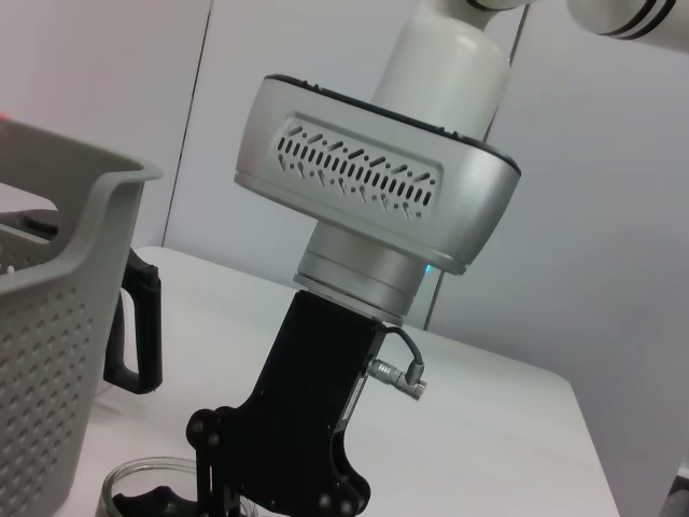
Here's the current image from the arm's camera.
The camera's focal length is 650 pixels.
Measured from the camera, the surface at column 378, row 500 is 45.2 cm away.
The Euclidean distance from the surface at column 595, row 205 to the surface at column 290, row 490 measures 64.9 cm.
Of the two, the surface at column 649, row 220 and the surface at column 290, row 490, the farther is the surface at column 649, row 220.
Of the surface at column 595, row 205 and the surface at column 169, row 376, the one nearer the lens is the surface at column 169, row 376.
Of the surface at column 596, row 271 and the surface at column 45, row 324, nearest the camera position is the surface at column 45, row 324.
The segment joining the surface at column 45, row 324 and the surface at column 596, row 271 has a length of 70.6 cm.
